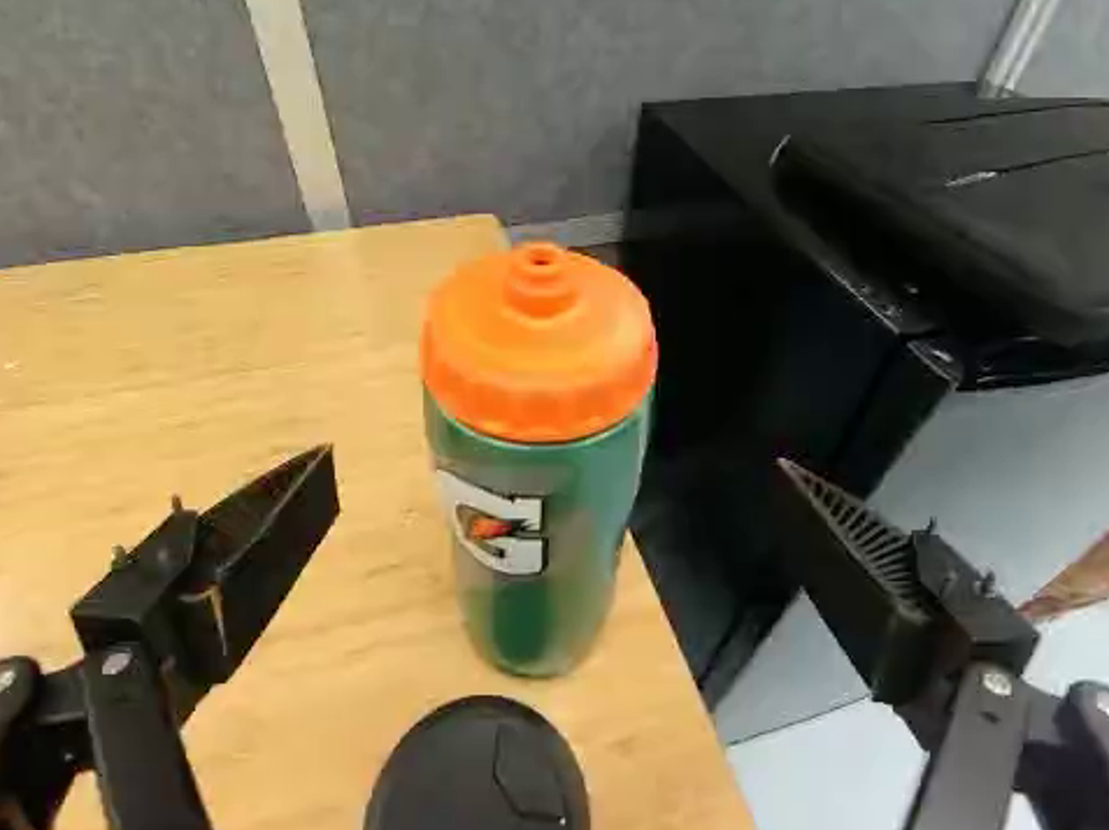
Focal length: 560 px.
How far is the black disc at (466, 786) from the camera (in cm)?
22.8
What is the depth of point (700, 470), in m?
0.560
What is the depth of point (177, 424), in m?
0.361
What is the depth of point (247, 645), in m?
0.131
